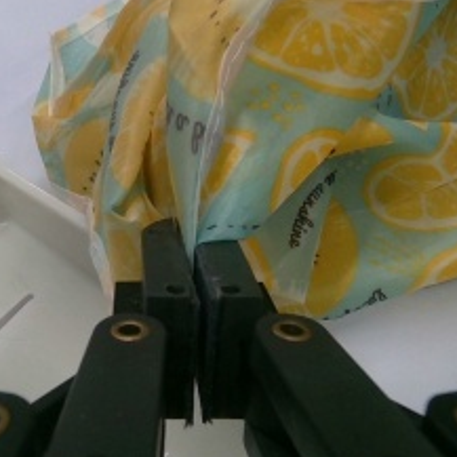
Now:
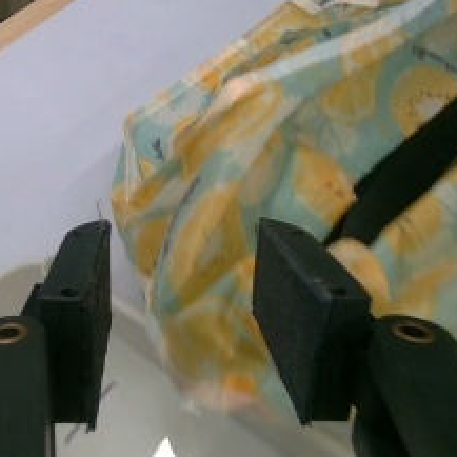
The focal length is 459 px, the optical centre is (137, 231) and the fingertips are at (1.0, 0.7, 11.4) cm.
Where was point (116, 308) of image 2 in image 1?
[17, 187]
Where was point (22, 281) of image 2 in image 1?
out of view
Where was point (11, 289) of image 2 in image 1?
out of view
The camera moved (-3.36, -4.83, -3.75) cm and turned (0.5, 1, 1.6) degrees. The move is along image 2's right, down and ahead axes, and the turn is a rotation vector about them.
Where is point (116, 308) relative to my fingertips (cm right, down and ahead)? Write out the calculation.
Same point in image 1: (17, 187)
Lens distortion: small
With the camera's turn undone = (17, 187) rotated by (-0.5, -1, -1.6) degrees = (7, 194)
Disparity in y = 194 - 308 = -114 px
Pixels from centre = 194 - 231 = -37 px
Depth = (focal length * move down - pixels from centre * move ahead) / disparity = (459 * (-4.83) - (-37) * (-3.75)) / (-114) = (-2216.97 - 138.75) / (-114) = -2355.72 / (-114) = 20.7 cm
Right of the camera = (x - centre x) * depth / focal length = (116 - 137) * 20.7 / 459 = -0.9 cm
Down from the camera = (y - centre y) * depth / focal length = (308 - 231) * 20.7 / 459 = 3.5 cm
Offset = (right, down, depth) - fingertips = (-0.9, 3.5, 20.7) - (1.0, 0.7, 11.4) = (-1.9, 2.8, 9.3) cm
Would closing now pinch that exact spot? no
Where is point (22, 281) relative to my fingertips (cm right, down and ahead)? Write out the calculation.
Same point in image 1: out of view, so can't triangulate
Depth ≈ 23.1 cm
Right of the camera = (x - centre x) * depth / focal length = (22 - 137) * 23.1 / 459 = -5.8 cm
Down from the camera = (y - centre y) * depth / focal length = (281 - 231) * 23.1 / 459 = 2.5 cm
Offset = (right, down, depth) - fingertips = (-5.8, 2.5, 23.1) - (1.0, 0.7, 11.4) = (-6.8, 1.8, 11.7) cm
Would closing now pinch that exact spot? no
